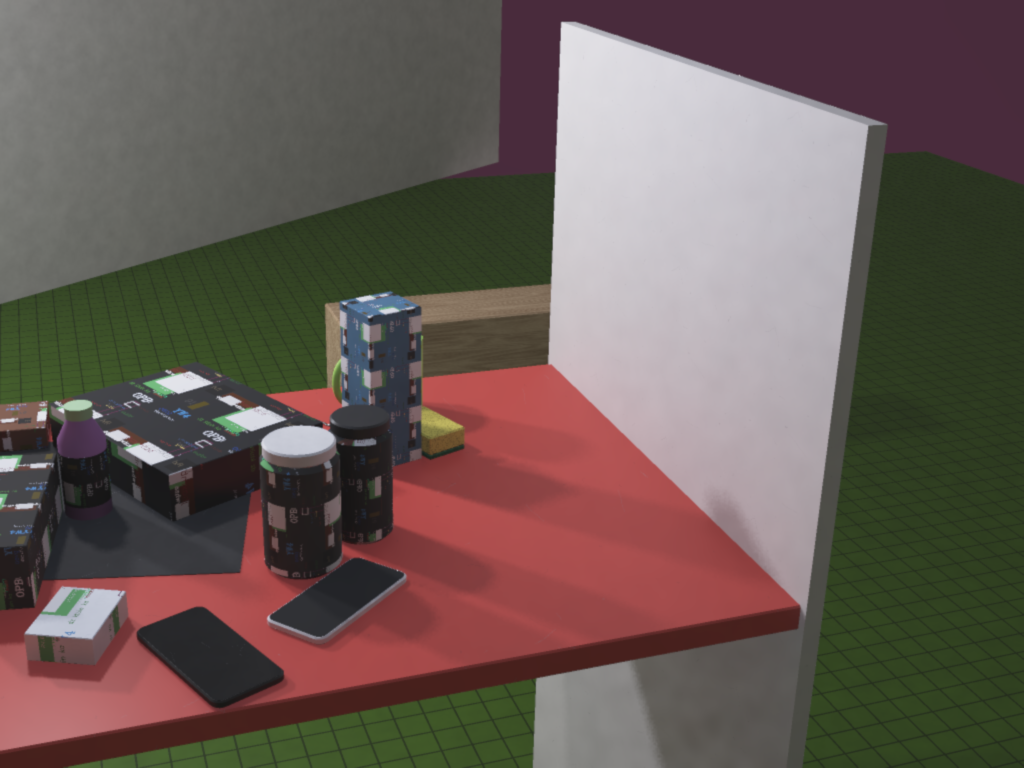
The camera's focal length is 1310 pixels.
**Question:** From the camera's point of view, is the bottle seen at [84, 464] more than 1.8 m away?
**Answer:** no

**Question:** What distance is there between the bottle seen at [84, 464] and the phone seen at [210, 656]? [metres]
**Answer:** 0.34

**Question:** Estimate depth: the phone seen at [210, 656]. [metres]
**Answer:** 1.21

**Question:** Please verify whether the lens is less than 2 m from the jar seen at [364, 472].
**Answer:** yes

**Question:** How far is the point at [569, 145] from me, looking through this camera? [metres]
**Answer:** 1.79

**Question:** what is distance of the point at [164, 486] to the camera
[metres]
**Answer:** 1.45

**Question:** Estimate the camera's range to the point at [15, 209]. [metres]
**Answer:** 4.40

